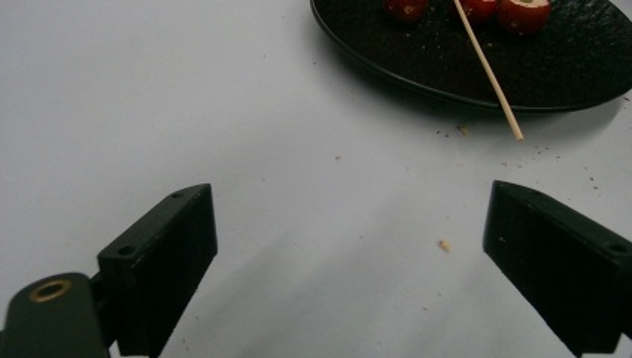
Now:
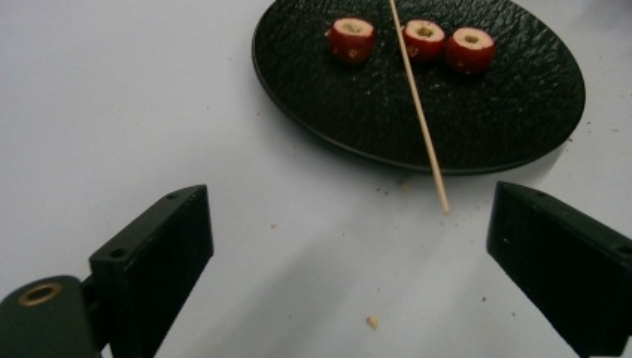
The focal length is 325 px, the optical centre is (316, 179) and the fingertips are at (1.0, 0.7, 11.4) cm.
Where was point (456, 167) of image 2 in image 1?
[523, 105]
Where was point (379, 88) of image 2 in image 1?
[433, 44]
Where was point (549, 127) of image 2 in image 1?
[611, 78]
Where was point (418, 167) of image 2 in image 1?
[485, 103]
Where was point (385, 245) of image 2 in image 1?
[450, 180]
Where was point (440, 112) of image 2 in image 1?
[496, 66]
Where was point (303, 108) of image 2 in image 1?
[363, 51]
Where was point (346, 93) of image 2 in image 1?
[402, 46]
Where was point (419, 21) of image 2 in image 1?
out of view
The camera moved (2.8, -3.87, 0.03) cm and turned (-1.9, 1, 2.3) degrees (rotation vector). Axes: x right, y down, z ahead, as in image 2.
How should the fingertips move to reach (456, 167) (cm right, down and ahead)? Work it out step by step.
Match in image 1: (523, 105)
Lens distortion: small
Corrected for the turn = (523, 105) rotated by (1.9, -1, -2.3) degrees = (514, 86)
Disparity in y = 86 - 167 = -81 px
Pixels from centre = 86 - 179 = -93 px
Depth = (focal length * move down - pixels from centre * move ahead) / disparity = (325 * (-3.87) - (-93) * 0.03) / (-81) = (-1257.75 - (-2.79)) / (-81) = -1254.96 / (-81) = 15.5 cm
Right of the camera = (x - centre x) * depth / focal length = (456 - 316) * 15.5 / 325 = 6.7 cm
Down from the camera = (y - centre y) * depth / focal length = (167 - 179) * 15.5 / 325 = -0.6 cm
From the fingertips = (right, down, depth) - fingertips = (6.7, -0.6, 15.5) - (1.0, 0.7, 11.4) = (5.7, -1.3, 4.1) cm
Between the fingers? no
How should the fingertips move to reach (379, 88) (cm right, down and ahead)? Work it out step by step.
Match in image 1: (433, 44)
Lens distortion: small
Corrected for the turn = (433, 44) rotated by (1.9, -1, -2.3) degrees = (423, 27)
Disparity in y = 27 - 88 = -61 px
Pixels from centre = 27 - 179 = -152 px
Depth = (focal length * move down - pixels from centre * move ahead) / disparity = (325 * (-3.87) - (-152) * 0.03) / (-61) = (-1257.75 - (-4.56)) / (-61) = -1253.19 / (-61) = 20.5 cm
Right of the camera = (x - centre x) * depth / focal length = (379 - 316) * 20.5 / 325 = 4.0 cm
Down from the camera = (y - centre y) * depth / focal length = (88 - 179) * 20.5 / 325 = -5.7 cm
From the fingertips = (right, down, depth) - fingertips = (4.0, -5.7, 20.5) - (1.0, 0.7, 11.4) = (3.0, -6.4, 9.1) cm
Between the fingers? no
